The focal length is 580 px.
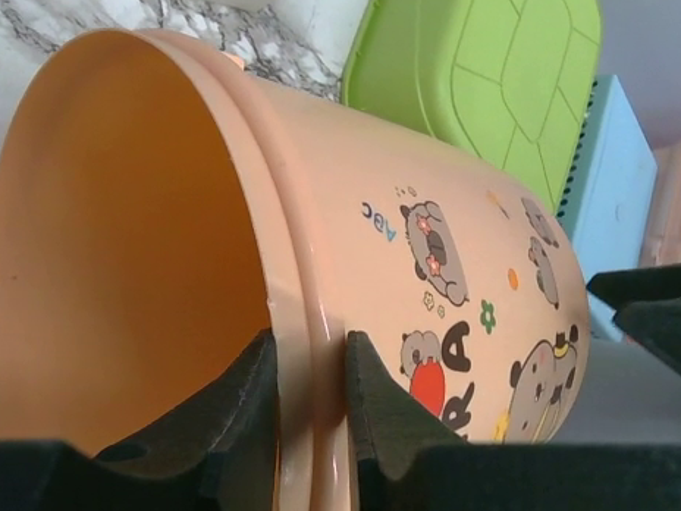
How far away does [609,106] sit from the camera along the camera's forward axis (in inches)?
25.83

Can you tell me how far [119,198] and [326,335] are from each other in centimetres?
15.5

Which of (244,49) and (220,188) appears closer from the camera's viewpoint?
(220,188)

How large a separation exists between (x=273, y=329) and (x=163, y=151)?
132 mm

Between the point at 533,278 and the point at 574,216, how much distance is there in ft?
1.311

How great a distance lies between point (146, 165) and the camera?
242 millimetres

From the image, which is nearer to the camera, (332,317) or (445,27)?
(332,317)

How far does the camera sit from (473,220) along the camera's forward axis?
220 mm

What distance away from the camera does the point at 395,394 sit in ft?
0.322

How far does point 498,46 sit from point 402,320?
0.384 metres

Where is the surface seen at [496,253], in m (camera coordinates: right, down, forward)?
(0.061, -0.001, 0.225)

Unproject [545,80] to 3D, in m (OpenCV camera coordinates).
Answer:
(0.193, -0.166, 0.546)

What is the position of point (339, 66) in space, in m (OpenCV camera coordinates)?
(-0.001, -0.151, 0.464)

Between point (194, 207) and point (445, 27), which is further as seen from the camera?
point (445, 27)

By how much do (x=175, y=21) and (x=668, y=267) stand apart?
0.330 meters

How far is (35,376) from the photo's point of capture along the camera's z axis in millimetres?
272

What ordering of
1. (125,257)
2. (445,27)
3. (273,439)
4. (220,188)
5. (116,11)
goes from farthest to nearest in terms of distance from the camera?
(445,27)
(116,11)
(125,257)
(220,188)
(273,439)

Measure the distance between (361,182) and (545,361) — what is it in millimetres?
125

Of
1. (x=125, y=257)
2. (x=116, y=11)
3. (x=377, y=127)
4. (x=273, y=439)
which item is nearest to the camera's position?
(x=273, y=439)

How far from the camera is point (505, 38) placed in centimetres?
49.2

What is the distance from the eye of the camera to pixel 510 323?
22.1cm

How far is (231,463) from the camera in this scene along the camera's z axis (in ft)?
0.249

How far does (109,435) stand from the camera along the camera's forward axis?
258 millimetres
